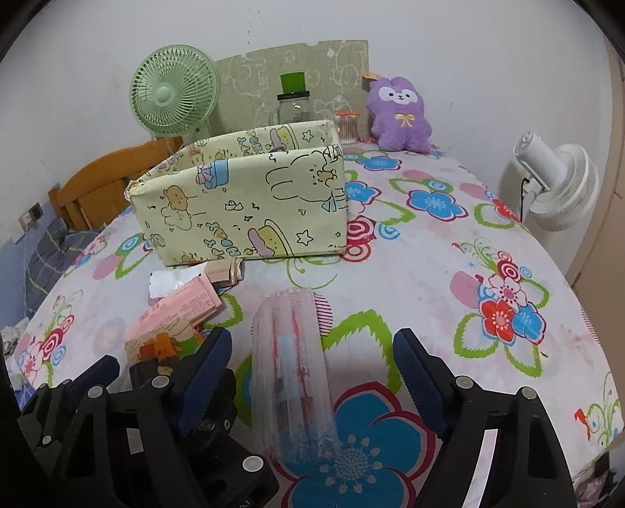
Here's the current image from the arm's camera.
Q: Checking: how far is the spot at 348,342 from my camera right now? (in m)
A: The spot at 348,342 sits about 0.151 m away.
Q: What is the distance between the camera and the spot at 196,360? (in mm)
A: Close to 80 mm.
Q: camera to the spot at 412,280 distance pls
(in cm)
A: The depth is 18.6 cm.
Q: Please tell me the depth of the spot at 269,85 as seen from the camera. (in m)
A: It's about 0.538 m away.
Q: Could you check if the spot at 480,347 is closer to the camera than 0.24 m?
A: Yes
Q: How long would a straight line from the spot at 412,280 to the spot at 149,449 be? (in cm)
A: It comes to 19.3 cm.
